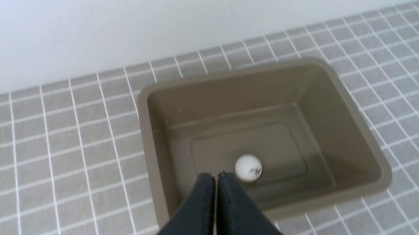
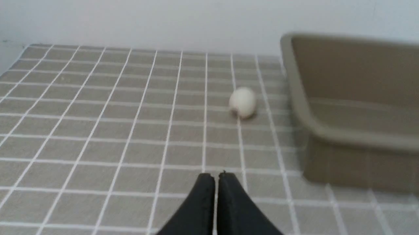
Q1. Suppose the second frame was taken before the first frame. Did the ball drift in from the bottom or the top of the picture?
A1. the top

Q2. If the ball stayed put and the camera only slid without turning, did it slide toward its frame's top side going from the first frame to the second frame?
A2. no

